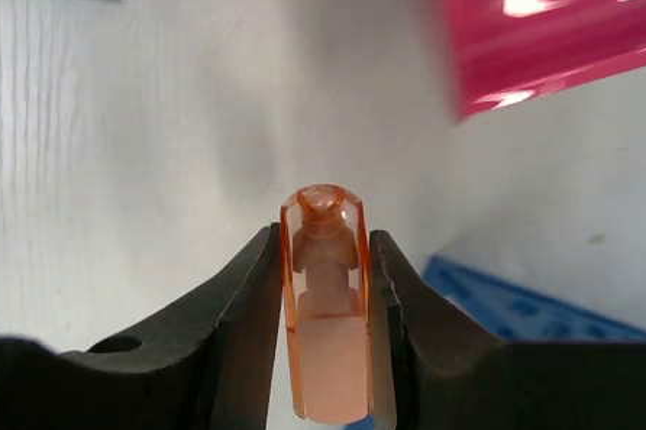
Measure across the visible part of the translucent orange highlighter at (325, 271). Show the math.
Actual size ≈ 6.4 cm
Endpoints: (323, 184), (331, 423)
Size in the image = √((331 − 323)² + (423 − 184)²) = 239 px
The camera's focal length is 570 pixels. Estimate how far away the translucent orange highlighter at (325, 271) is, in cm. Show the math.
Distance = focal length × actual size / size in the image = 570 × 6.4 / 239 = 15.3 cm
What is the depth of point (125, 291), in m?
0.28
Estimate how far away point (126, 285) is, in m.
0.28
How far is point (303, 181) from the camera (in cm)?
28.9
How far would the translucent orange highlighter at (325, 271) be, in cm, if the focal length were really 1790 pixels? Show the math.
Distance = focal length × actual size / size in the image = 1790 × 6.4 / 239 = 47.9 cm
